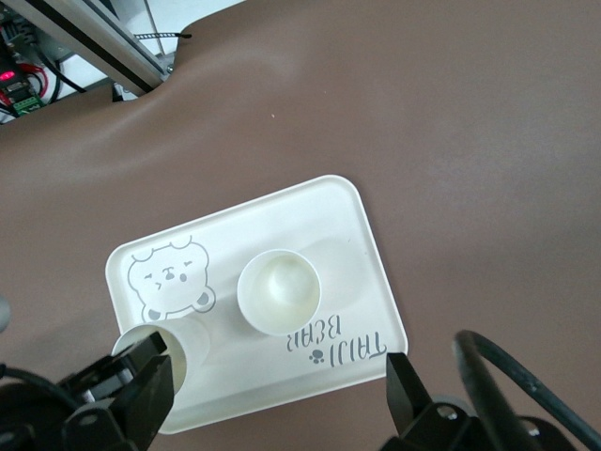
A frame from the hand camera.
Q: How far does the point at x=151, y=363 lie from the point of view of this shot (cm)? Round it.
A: 14 centimeters
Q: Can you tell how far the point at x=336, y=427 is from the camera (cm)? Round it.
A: 39 centimeters
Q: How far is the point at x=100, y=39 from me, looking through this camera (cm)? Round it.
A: 33 centimeters
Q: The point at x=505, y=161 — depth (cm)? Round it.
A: 38 centimeters
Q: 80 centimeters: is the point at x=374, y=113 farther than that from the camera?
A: no
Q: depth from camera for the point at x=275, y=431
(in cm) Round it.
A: 40 centimeters
